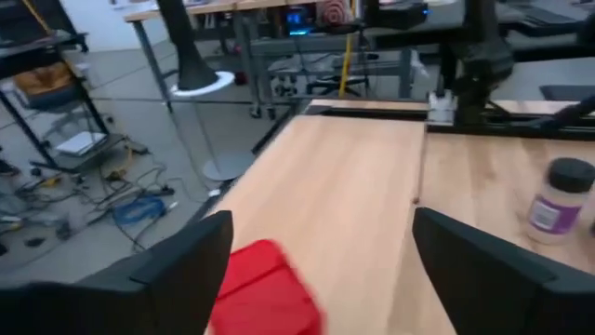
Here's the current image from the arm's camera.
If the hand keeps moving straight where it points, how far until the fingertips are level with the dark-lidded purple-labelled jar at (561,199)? Approx. 23.1 cm
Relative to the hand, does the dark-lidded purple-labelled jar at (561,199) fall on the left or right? Right
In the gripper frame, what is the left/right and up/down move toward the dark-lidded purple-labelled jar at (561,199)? 30.5 cm right and 10.1 cm down
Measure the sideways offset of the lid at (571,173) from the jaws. 30.5 cm right
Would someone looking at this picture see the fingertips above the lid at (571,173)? No
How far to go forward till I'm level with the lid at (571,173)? Approx. 23.0 cm
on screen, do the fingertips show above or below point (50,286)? Above
